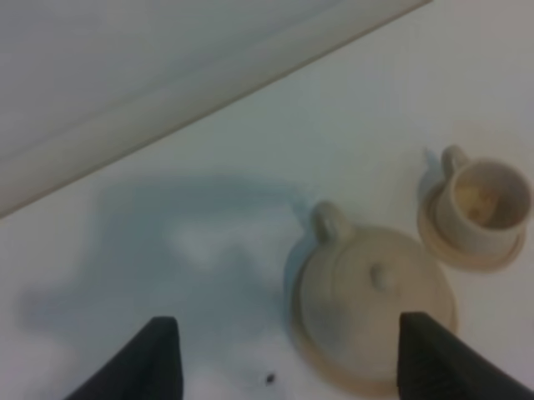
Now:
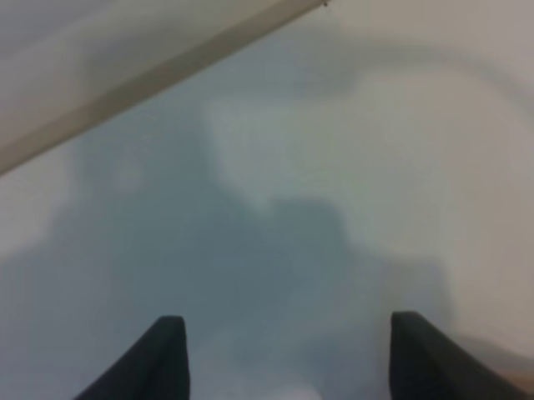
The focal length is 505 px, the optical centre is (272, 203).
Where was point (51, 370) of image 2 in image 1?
[146, 228]
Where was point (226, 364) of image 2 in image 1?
[229, 225]
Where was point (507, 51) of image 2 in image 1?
[367, 89]
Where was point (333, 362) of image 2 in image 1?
[281, 223]
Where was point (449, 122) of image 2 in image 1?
[338, 121]
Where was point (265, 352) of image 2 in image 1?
[248, 220]
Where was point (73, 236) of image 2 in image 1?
[156, 171]
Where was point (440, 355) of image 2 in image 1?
on the gripper
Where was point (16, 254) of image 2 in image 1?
[128, 179]
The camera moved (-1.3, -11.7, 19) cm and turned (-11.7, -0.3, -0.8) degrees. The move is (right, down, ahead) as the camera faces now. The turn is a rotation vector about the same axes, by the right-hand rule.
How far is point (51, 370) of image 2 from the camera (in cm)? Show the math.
Match in image 1: (146, 228)
Lens distortion: small
Without the rotation = (146, 228) rotated by (11.7, 0.3, 0.8) degrees = (148, 122)
Disparity in y = 122 - 370 = -248 px
Pixels from centre = 122 - 203 = -81 px
Depth = (focal length * move down - pixels from centre * move ahead) / disparity = (505 * (-11.7) - (-81) * 19) / (-248) = (-5908.5 - (-1539)) / (-248) = -4369.5 / (-248) = 17.6 cm
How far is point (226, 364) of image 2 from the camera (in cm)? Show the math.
Match in image 1: (229, 225)
Lens distortion: small
Without the rotation = (229, 225) rotated by (11.7, 0.3, 0.8) degrees = (232, 121)
Disparity in y = 121 - 364 = -243 px
Pixels from centre = 121 - 203 = -82 px
Depth = (focal length * move down - pixels from centre * move ahead) / disparity = (505 * (-11.7) - (-82) * 19) / (-243) = (-5908.5 - (-1558)) / (-243) = -4350.5 / (-243) = 17.9 cm
